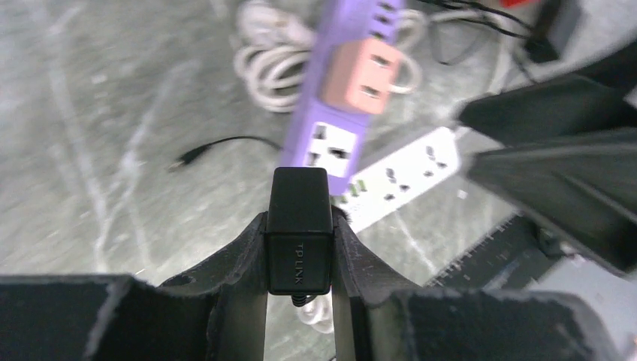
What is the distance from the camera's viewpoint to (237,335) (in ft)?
0.233

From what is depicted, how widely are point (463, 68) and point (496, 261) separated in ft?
0.816

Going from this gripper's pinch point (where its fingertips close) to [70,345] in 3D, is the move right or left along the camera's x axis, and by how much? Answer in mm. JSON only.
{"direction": "left", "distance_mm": 17}

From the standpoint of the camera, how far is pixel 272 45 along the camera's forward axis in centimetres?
24.3

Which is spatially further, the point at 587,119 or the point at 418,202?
the point at 418,202

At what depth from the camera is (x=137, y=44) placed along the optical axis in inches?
8.98

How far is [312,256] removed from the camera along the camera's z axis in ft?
0.394

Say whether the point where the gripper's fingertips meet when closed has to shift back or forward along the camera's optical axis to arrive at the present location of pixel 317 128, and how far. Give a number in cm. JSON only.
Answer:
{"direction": "forward", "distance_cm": 7.8}

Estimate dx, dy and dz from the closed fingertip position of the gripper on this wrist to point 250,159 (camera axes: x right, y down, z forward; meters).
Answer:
(-0.050, -0.037, 0.124)

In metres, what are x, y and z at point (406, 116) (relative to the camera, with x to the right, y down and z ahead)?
(0.091, -0.067, 0.333)

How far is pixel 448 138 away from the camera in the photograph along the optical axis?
1.050 ft

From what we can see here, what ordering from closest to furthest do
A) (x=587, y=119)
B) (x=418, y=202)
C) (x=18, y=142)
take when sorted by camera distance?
(x=587, y=119)
(x=18, y=142)
(x=418, y=202)

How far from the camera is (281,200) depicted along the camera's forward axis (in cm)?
13.1

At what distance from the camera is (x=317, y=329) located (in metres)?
0.313

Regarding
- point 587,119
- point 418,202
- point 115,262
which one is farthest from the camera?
point 418,202

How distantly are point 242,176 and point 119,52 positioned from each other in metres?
0.124

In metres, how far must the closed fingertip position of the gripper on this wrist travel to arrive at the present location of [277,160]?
0.141

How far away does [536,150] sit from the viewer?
0.137 m

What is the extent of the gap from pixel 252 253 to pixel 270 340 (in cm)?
24.6

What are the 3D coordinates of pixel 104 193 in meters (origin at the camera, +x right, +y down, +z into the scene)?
(-0.154, 0.008, 0.232)

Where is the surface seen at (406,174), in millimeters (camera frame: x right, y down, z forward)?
(83, -7, 305)

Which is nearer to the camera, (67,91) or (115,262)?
(67,91)

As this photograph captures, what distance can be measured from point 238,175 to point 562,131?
0.748ft

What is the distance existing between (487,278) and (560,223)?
1.025 feet

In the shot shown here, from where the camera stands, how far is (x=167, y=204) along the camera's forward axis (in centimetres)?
25.1

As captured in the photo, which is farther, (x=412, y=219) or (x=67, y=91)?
(x=412, y=219)

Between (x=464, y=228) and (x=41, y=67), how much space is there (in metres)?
0.422
